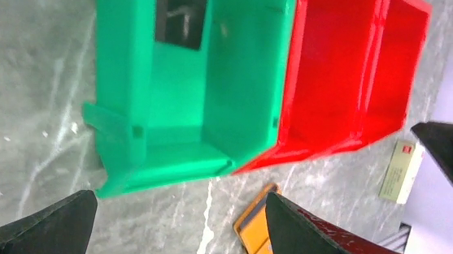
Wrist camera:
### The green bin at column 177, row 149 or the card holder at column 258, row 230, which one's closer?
The green bin.

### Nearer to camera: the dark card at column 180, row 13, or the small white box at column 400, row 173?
The dark card.

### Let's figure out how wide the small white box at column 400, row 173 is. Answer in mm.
Approximately 52 mm.

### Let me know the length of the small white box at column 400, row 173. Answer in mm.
Approximately 114 mm.

